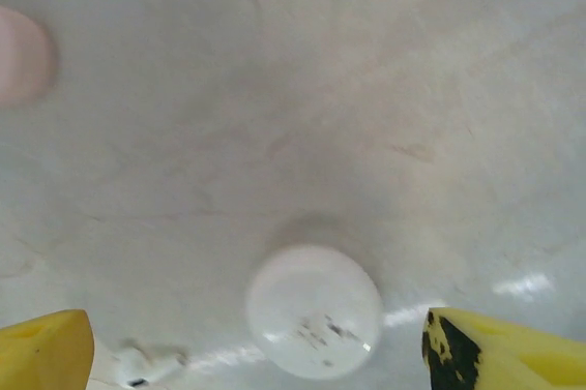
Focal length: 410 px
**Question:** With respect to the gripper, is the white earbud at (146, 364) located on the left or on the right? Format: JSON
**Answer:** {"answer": "left"}

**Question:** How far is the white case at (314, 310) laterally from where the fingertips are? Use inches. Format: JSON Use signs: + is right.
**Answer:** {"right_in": 0.8}

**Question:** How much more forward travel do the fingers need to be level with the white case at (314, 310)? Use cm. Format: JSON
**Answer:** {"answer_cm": 3.8}

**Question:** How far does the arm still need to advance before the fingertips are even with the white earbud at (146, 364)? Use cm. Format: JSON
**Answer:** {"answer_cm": 6.2}

